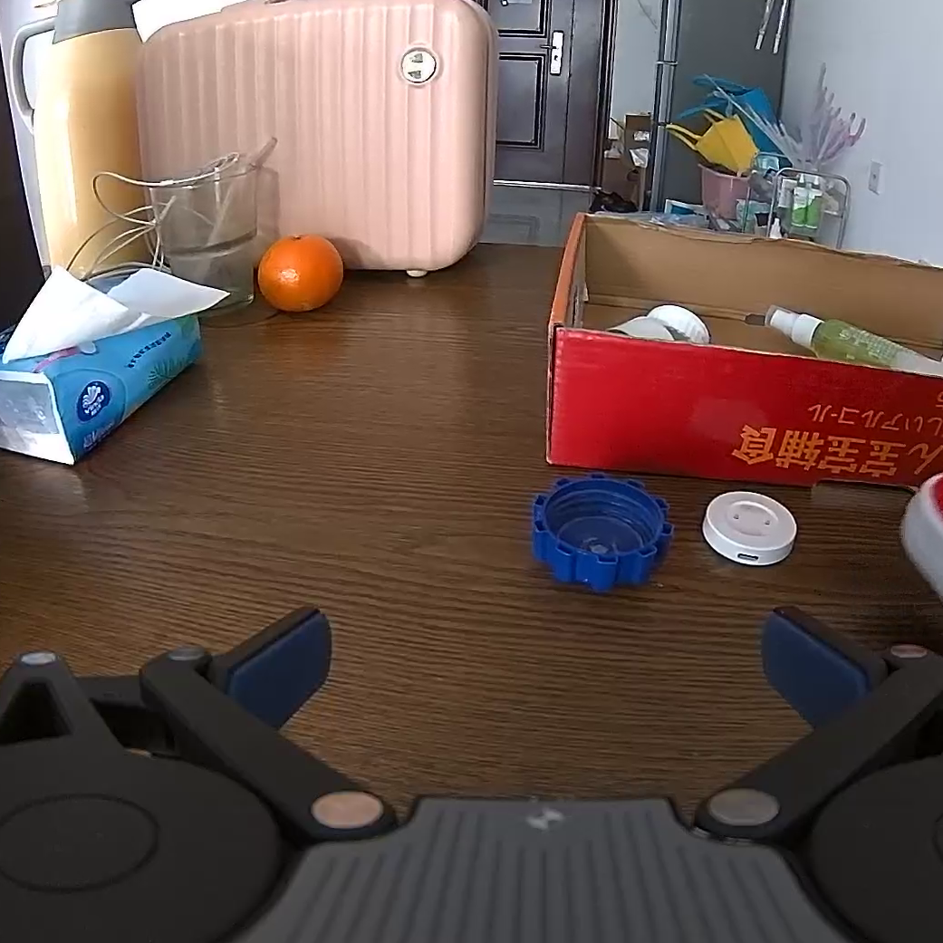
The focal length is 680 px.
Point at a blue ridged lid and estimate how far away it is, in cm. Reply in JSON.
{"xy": [599, 531], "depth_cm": 27.5}
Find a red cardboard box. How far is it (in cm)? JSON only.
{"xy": [745, 408], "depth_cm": 29.5}
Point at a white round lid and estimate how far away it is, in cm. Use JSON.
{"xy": [745, 527], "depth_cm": 27.8}
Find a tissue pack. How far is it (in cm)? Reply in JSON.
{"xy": [55, 404], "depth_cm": 27.8}
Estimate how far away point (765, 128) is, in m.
2.16
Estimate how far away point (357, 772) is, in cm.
18.3
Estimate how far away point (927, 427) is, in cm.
29.0
